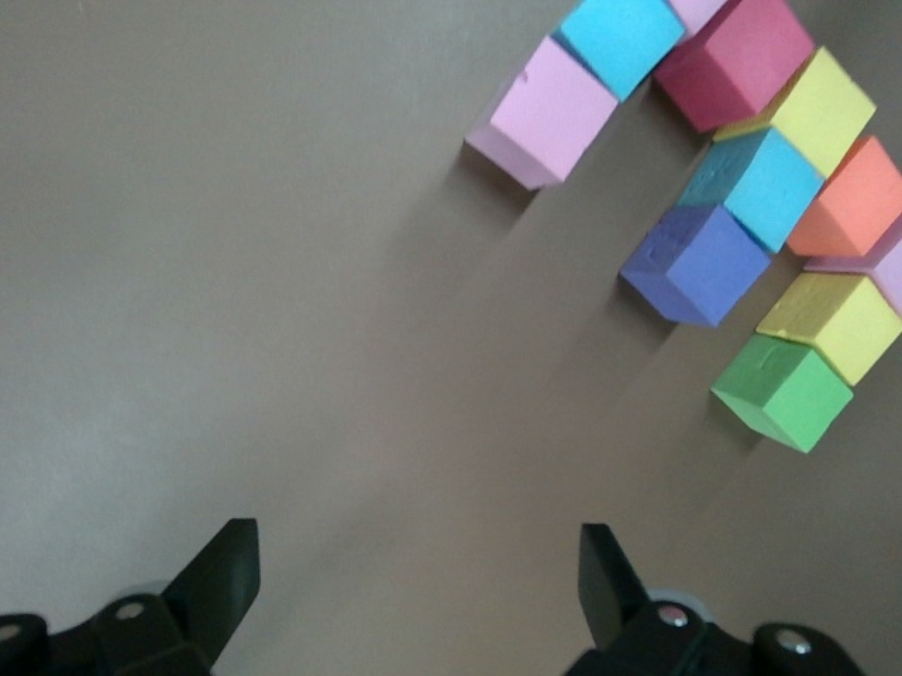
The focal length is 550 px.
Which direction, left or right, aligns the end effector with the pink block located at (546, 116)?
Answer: Right for the pink block located at (546, 116).
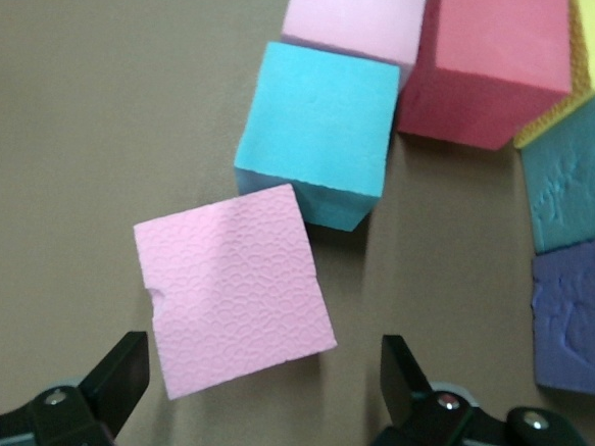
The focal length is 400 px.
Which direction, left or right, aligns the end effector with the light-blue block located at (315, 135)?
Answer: Right for the light-blue block located at (315, 135).
